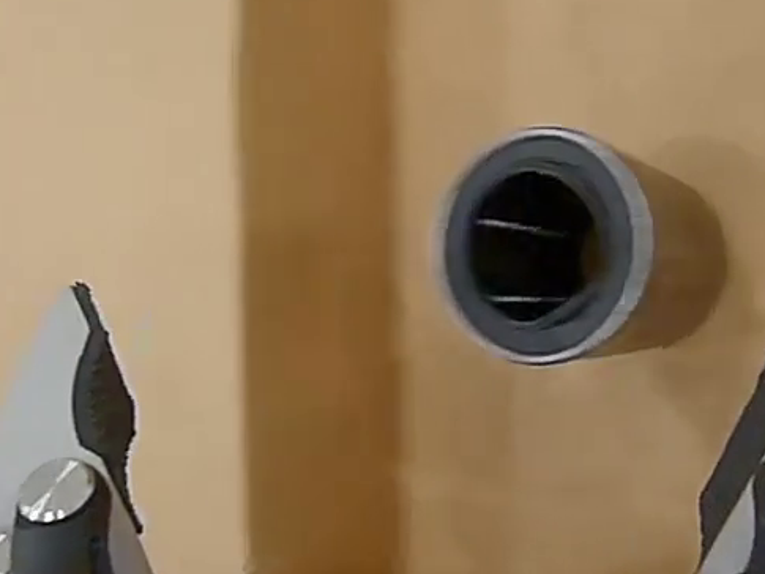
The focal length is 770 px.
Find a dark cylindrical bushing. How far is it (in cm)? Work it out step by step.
Location: (608, 287)
Opposite edges: (559, 128), (596, 353)
Apparent span = √((596 − 559)² + (353 − 128)²) = 228 px
True span ≈ 4.5 cm
Depth = focal length × true span ÷ apparent span = 770 × 4.5 ÷ 228 = 15.2 cm
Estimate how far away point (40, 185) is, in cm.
31.0
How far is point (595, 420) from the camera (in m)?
0.23
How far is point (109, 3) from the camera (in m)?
0.28
